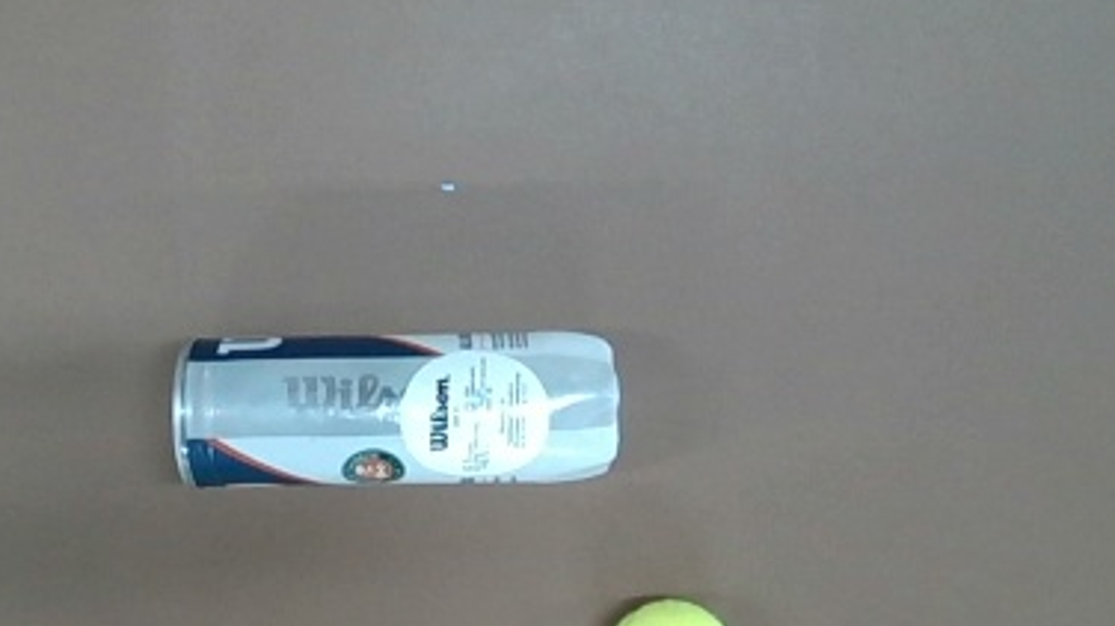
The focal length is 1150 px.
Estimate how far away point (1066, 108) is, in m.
0.59
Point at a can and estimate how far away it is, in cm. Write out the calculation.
Position in the image: (398, 410)
Endpoints: (172, 413), (620, 406)
Apparent span = sqrt((620 - 172)^2 + (413 - 406)^2) = 448 px
Real span: about 21.1 cm
Distance = focal length * real span / apparent span = 1150 * 21.1 / 448 = 54.2 cm
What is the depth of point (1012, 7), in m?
0.58
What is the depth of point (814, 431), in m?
0.62
